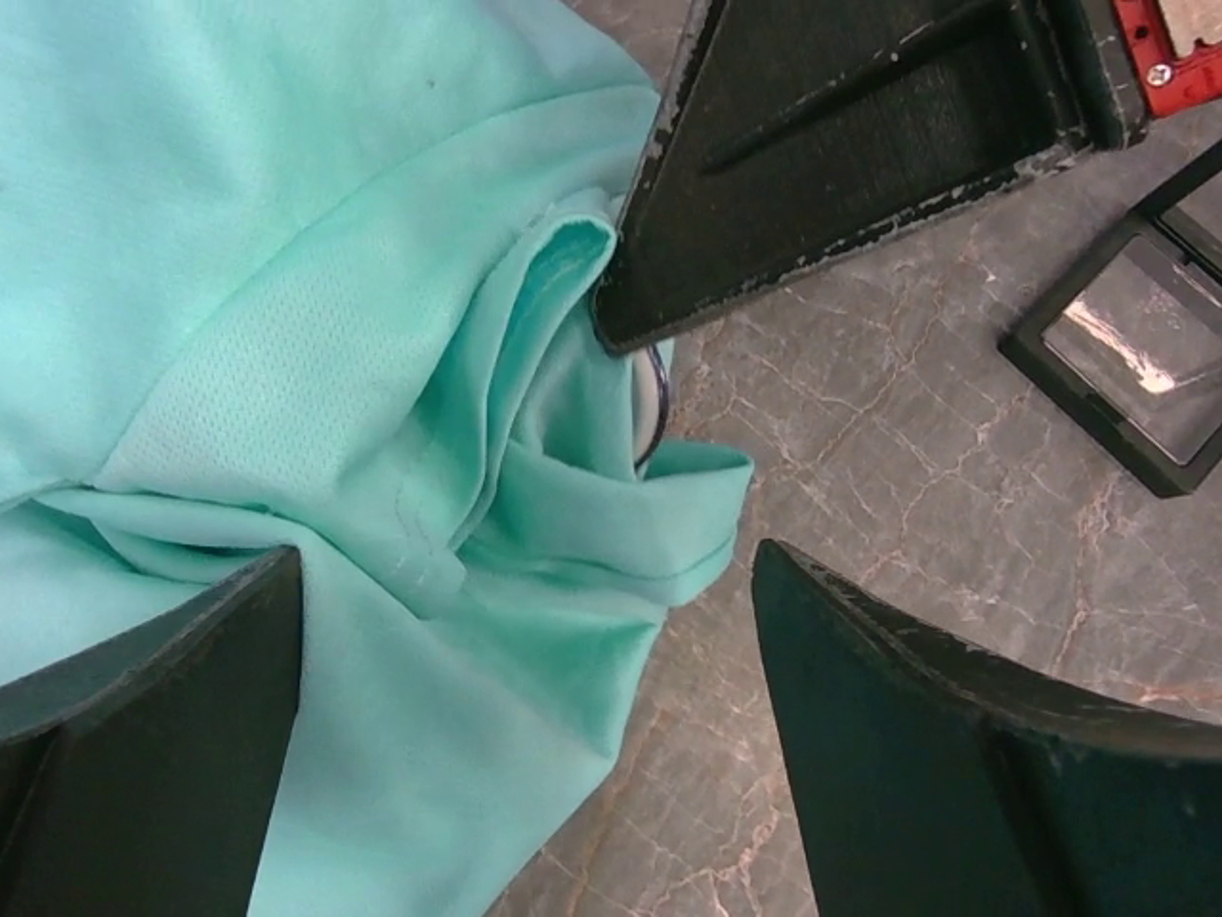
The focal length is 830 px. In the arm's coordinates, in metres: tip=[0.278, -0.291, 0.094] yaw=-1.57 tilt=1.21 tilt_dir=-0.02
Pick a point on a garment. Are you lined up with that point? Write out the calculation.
Garment: pixel (159, 319)
Where the gripper would land if lowered straight down: (529, 590)
Offset right in the picture ≈ -0.066 m
Offset up in the picture ≈ 0.040 m
Picture right, in the arm's axes = (cos(yaw), sin(yaw)) = (cos(-1.57), sin(-1.57)) = (0.001, -1.000)
Picture up, in the arm's axes = (-sin(yaw), cos(yaw)) = (1.000, 0.001)
Move = offset right × picture right + offset up × picture up = -0.066 × (0.001, -1.000) + 0.040 × (1.000, 0.001) = (0.040, 0.066) m
Goal = tip + move = (0.278, -0.291) + (0.040, 0.066) = (0.318, -0.225) m
Length of the move = √(0.040² + 0.066²) = 0.077 m
Lined up (within 0.02 m)? 0.077 ≥ 0.02, so no
